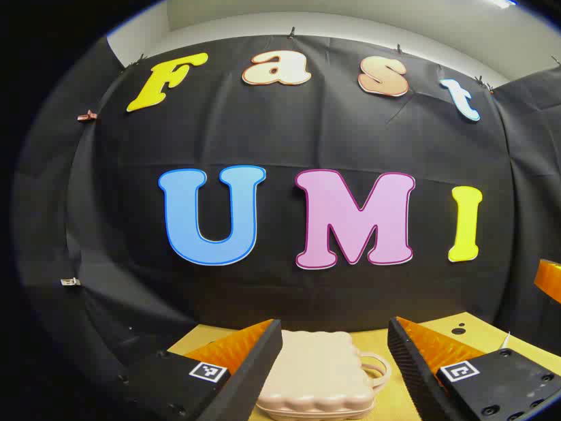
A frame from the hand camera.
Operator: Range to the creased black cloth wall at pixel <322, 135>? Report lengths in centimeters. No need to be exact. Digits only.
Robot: 59
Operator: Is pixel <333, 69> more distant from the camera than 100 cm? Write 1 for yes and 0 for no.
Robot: 0
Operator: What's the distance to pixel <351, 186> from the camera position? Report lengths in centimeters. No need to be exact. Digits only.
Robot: 57
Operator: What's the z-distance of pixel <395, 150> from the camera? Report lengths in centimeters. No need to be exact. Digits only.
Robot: 56
